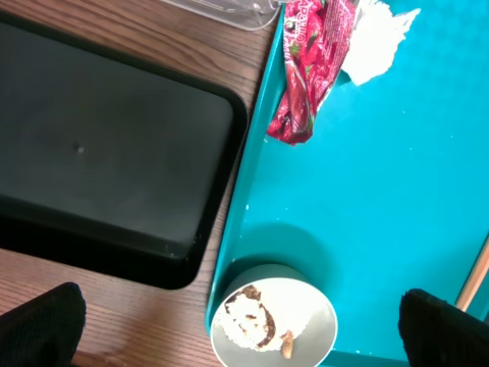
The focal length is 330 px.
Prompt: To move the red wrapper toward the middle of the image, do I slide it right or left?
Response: left

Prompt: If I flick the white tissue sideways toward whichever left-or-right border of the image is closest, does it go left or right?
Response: right

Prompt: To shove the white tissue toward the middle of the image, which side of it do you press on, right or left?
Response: right

